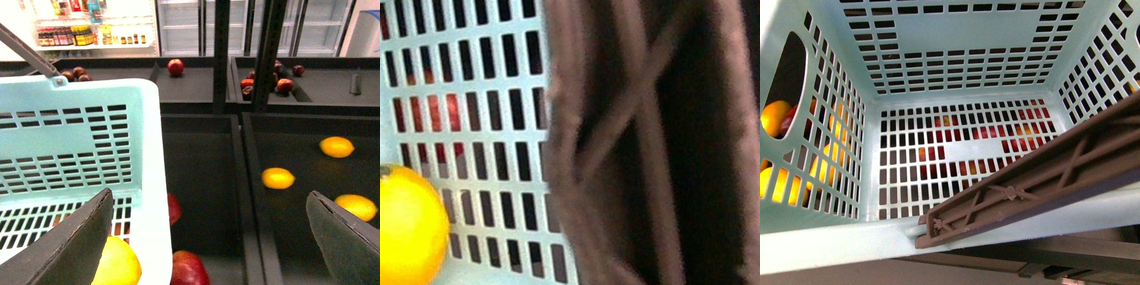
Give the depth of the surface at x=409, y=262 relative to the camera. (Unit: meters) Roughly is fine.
Around 0.30 metres

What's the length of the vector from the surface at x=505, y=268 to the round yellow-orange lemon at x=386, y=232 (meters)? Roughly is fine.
Around 0.07 metres

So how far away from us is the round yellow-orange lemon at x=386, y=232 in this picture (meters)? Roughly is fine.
Around 0.30 metres

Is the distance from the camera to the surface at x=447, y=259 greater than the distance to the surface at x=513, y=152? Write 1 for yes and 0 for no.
1

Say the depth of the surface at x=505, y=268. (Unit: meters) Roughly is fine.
Around 0.32 metres

